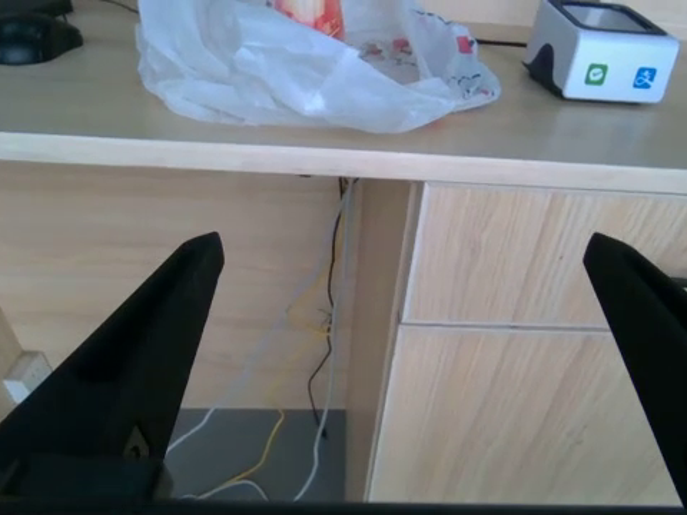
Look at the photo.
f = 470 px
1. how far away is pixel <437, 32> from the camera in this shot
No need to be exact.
~41 cm
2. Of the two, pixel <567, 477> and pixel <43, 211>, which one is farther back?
pixel <43, 211>
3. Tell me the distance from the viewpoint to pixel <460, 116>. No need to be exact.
~36 cm
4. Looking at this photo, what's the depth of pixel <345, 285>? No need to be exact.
~94 cm
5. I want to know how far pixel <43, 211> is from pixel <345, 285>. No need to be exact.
~58 cm
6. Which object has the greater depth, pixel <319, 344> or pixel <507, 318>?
pixel <319, 344>
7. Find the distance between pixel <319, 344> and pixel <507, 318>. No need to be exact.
~73 cm
